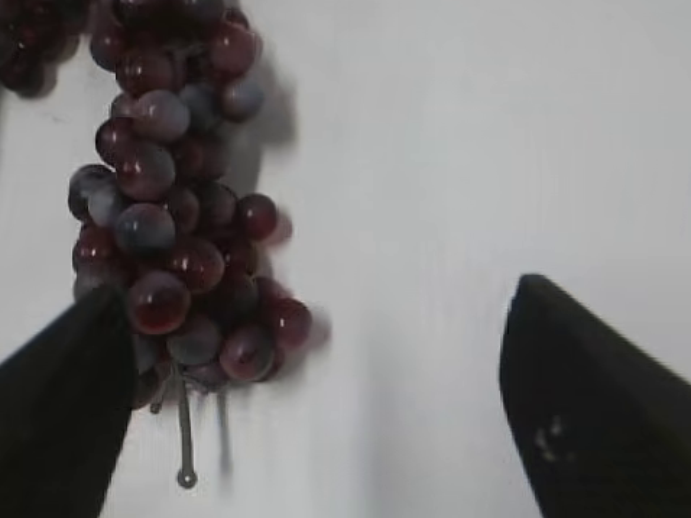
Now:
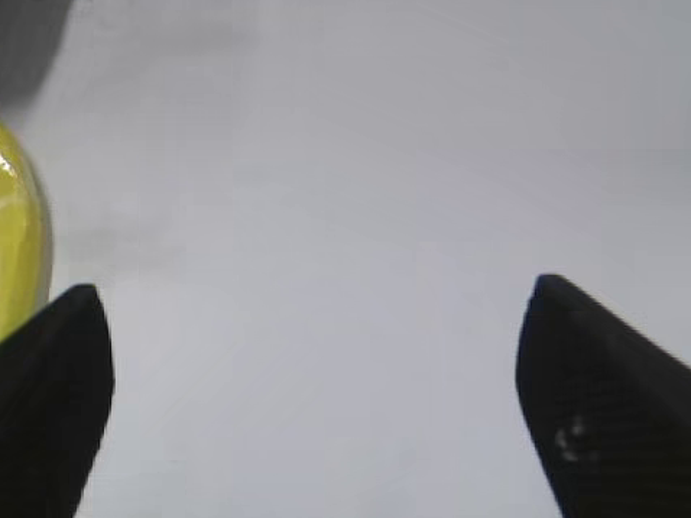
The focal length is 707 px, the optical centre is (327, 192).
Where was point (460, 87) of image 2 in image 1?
[611, 182]
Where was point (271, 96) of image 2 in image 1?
[310, 224]
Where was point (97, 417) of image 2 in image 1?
on the gripper
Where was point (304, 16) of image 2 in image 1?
[349, 67]
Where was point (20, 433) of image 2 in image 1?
on the gripper
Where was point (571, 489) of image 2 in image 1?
on the gripper
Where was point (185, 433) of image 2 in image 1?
out of view
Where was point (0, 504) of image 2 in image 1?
on the gripper
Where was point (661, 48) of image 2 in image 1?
out of view
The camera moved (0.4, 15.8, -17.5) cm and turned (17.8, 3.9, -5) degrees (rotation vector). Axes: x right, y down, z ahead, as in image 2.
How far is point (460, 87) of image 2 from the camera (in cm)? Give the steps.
In image 1: (611, 182)
Lens distortion: small
Corrected for the turn = (611, 182) rotated by (-17.8, -3.9, 5) degrees = (559, 429)
Shift in y = 429 - 87 = 342 px
Pixels from centre = 429 - 192 = 237 px
Depth = (focal length · move down - pixels from centre · move ahead) / shift = (707 · 15.8 - 237 · (-17.5)) / 342 = (11170.6 - (-4147.5)) / 342 = 15318.1 / 342 = 44.8 cm
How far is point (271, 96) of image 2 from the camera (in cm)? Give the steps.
In image 1: (310, 224)
Lens distortion: small
Corrected for the turn = (310, 224) rotated by (-17.8, -3.9, 5) degrees = (246, 451)
Shift in y = 451 - 96 = 355 px
Pixels from centre = 451 - 192 = 259 px
Depth = (focal length · move down - pixels from centre · move ahead) / shift = (707 · 15.8 - 259 · (-17.5)) / 355 = (11170.6 - (-4532.5)) / 355 = 15703.1 / 355 = 44.2 cm
